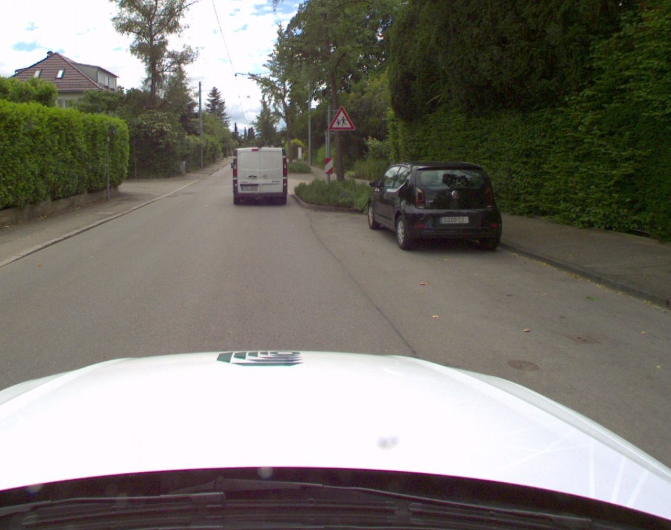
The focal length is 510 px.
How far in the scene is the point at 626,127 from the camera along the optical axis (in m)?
8.77

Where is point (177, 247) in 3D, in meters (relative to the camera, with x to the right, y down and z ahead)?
(-2.77, -0.26, 8.63)

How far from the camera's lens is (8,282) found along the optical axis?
254 inches

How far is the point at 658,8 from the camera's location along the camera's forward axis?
7904 millimetres

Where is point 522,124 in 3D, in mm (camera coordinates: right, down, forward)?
(3965, -3065, 11521)

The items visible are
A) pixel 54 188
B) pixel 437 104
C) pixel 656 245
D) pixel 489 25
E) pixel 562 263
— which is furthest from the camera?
pixel 437 104

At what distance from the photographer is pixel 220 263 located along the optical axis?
7545 millimetres

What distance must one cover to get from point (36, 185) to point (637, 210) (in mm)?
13039

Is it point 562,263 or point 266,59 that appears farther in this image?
point 266,59

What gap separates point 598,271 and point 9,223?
11795 millimetres

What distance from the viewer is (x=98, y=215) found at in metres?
13.7

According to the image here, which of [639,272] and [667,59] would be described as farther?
[667,59]

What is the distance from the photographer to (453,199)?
857cm

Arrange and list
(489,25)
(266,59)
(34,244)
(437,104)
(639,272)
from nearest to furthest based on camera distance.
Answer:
(639,272)
(34,244)
(489,25)
(437,104)
(266,59)

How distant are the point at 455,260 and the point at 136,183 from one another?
2597cm

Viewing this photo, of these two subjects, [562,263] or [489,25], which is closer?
[562,263]

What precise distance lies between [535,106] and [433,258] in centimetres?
543

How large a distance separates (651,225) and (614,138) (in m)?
1.47

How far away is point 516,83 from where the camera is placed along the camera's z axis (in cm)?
1064

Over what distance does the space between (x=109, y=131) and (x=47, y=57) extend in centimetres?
3184

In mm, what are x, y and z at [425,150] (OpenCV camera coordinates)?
(3012, -3923, 17983)

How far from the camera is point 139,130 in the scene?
31320 mm

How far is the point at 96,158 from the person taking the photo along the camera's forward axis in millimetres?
16634
